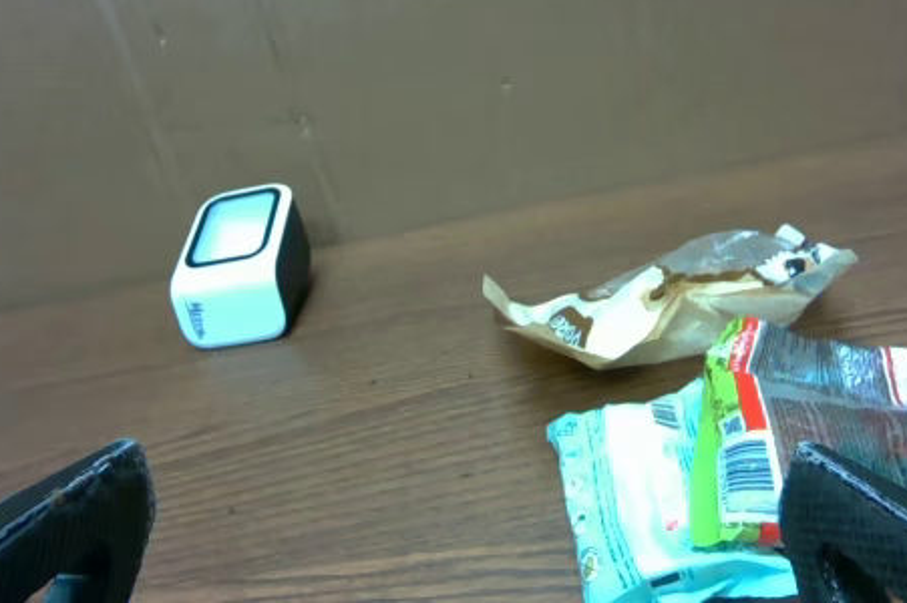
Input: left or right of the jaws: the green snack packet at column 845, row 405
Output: right
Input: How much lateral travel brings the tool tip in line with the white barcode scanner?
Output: left 17.5 centimetres
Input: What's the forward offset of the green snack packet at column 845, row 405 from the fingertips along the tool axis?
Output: 15.3 centimetres
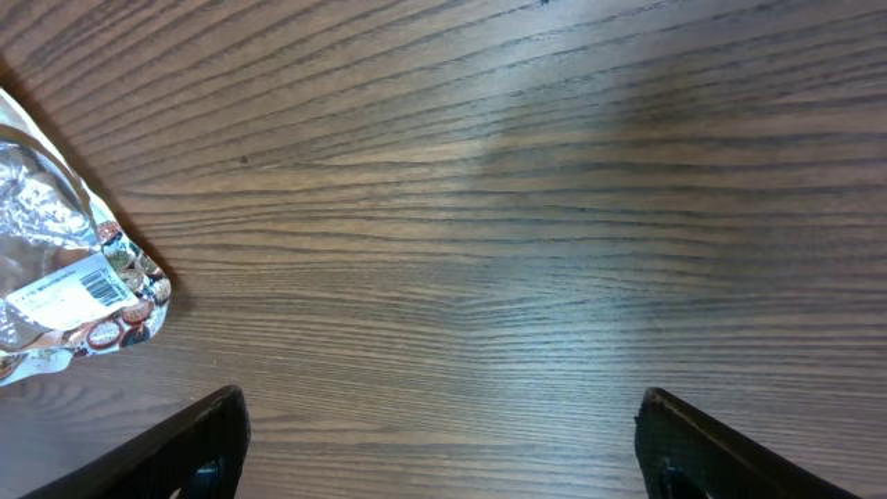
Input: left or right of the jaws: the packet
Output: left
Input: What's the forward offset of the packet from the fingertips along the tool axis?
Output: 15.7 centimetres
